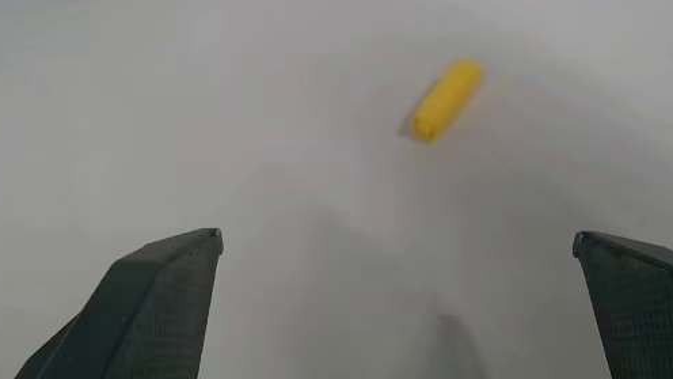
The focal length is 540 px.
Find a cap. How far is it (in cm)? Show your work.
Location: (445, 101)
Opposite edges: (431, 89), (461, 110)
Size in the image = sqrt((461 - 431)^2 + (110 - 89)^2) = 37 px
Real size ≈ 1.3 cm
Depth = focal length * real size / size in the image = 540 * 1.3 / 37 = 19.0 cm
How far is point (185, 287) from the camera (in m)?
0.081
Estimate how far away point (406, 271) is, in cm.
14.2
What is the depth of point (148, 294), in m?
0.069
